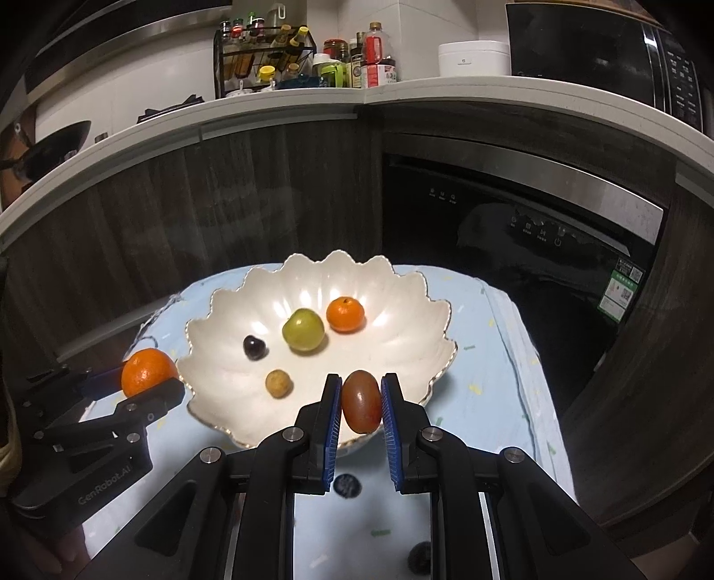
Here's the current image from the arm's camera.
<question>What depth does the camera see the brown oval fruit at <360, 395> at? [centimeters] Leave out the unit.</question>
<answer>10.7</answer>
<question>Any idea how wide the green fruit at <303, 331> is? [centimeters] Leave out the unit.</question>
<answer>4.4</answer>
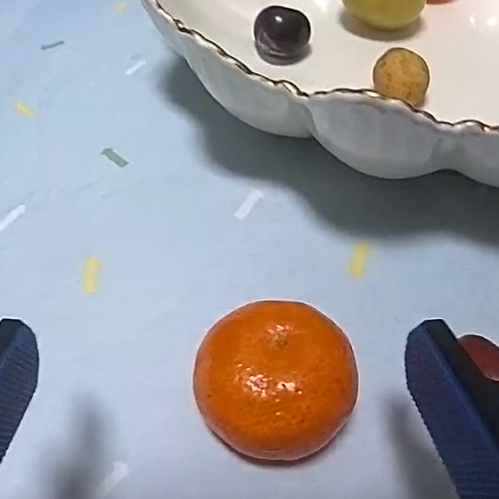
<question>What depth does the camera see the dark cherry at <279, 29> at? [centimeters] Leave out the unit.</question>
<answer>25.9</answer>
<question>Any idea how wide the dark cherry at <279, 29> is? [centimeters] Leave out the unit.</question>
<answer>2.8</answer>
